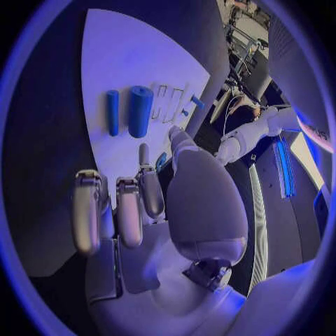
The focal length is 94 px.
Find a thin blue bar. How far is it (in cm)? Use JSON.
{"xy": [112, 112], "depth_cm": 9.5}
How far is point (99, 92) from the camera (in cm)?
7.9
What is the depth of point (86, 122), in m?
0.086
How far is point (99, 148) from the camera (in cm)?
12.4
